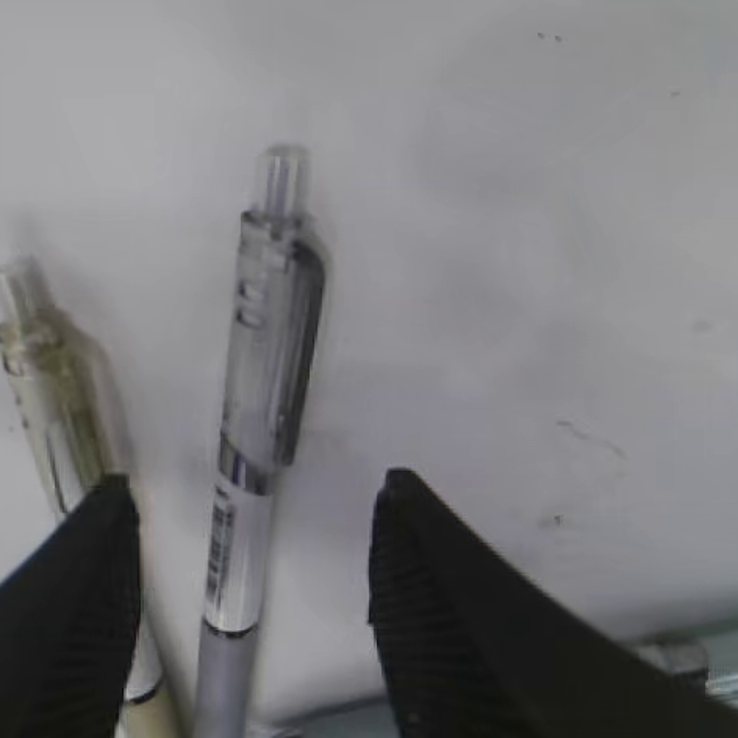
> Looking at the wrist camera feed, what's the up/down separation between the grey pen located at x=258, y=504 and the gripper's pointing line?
Down 1.8 cm
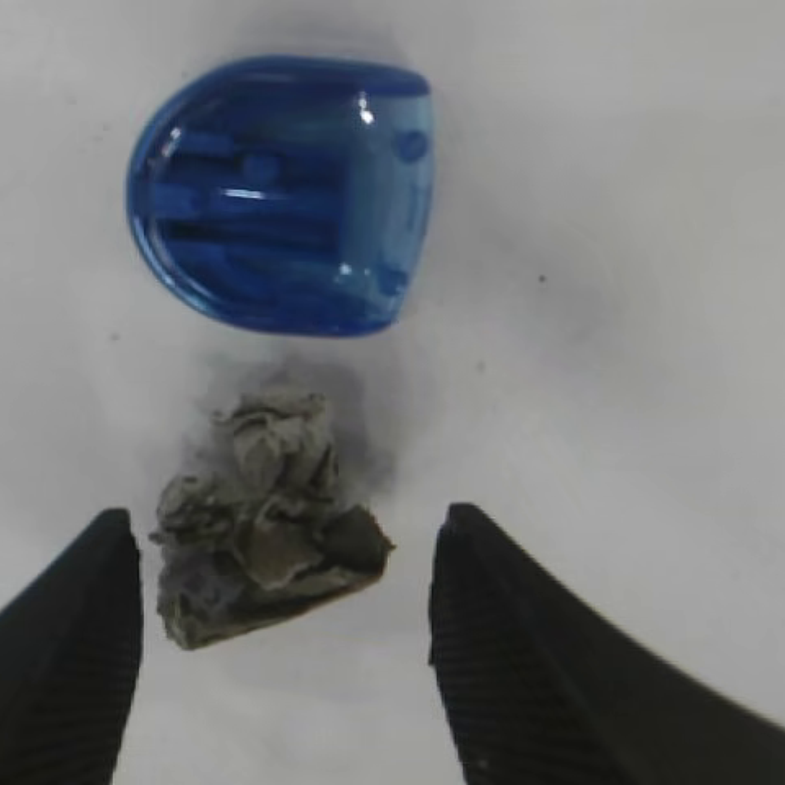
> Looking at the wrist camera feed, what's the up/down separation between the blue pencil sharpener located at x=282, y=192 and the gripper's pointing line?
Up 5.0 cm
